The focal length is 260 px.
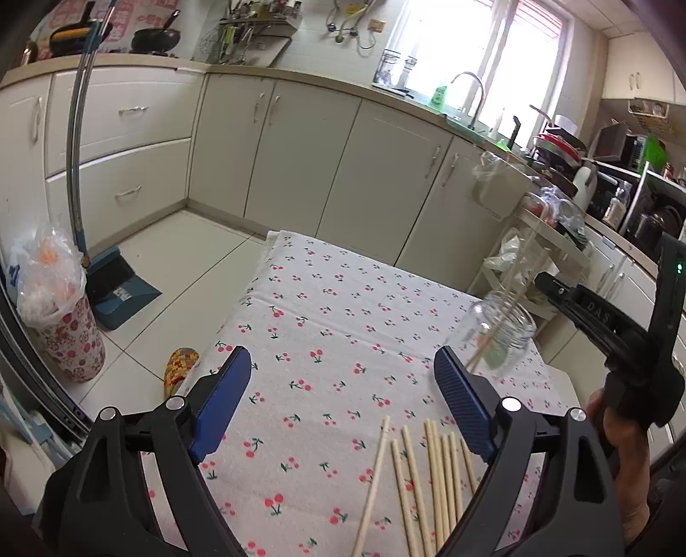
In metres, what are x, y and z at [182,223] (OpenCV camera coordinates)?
(-0.783, -0.276, 1.117)

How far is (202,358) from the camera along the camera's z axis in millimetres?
211

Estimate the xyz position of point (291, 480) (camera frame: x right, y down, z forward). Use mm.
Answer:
(-36, 147, 148)

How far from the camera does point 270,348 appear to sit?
247 millimetres

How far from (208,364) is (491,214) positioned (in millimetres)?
1039

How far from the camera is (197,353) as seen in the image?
1.952 feet

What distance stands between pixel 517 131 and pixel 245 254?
154.3 cm

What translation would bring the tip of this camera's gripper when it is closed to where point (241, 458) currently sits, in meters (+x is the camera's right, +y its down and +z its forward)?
(-0.072, 0.095, 0.019)

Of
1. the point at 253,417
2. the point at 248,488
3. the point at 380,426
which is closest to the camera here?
the point at 248,488

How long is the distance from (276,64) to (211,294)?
1.39 m

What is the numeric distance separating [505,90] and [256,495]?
197.1 cm

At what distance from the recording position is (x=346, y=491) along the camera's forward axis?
15.3 centimetres

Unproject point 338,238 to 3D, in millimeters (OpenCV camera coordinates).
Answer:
(-14, -180, 1157)

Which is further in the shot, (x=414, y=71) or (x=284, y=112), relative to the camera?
(x=414, y=71)

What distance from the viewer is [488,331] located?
8.79 inches

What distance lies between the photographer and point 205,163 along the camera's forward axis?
1076 millimetres

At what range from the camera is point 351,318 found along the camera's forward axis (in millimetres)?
326

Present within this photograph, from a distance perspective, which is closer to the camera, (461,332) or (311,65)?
(461,332)

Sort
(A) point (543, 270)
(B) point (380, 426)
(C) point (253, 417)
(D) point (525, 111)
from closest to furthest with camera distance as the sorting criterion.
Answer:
1. (C) point (253, 417)
2. (B) point (380, 426)
3. (A) point (543, 270)
4. (D) point (525, 111)

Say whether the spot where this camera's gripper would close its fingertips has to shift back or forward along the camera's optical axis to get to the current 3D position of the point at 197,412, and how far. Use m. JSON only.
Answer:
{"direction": "back", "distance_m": 0.065}

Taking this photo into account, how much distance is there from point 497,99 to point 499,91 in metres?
0.06

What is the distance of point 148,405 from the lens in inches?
18.32

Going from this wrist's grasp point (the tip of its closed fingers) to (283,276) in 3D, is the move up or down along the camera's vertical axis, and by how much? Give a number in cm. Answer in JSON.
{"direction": "up", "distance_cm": 3.8}

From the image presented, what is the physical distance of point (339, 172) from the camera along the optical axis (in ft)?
3.29

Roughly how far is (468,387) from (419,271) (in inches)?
43.46

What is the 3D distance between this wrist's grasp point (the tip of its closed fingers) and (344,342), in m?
0.16

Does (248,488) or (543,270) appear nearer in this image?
(248,488)
